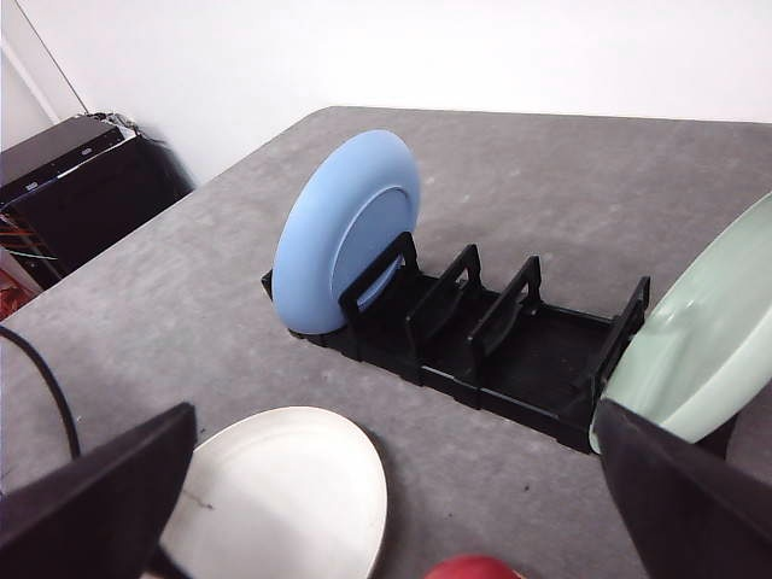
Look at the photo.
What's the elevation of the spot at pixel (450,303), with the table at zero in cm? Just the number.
2.9
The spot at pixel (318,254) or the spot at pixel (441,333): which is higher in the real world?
spot at pixel (318,254)
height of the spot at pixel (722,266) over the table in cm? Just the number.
7.7
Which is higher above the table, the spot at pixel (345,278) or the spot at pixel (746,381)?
spot at pixel (746,381)
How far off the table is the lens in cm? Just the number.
35.7
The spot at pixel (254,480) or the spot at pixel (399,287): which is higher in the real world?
spot at pixel (399,287)
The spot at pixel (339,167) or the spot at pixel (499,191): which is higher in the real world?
spot at pixel (339,167)
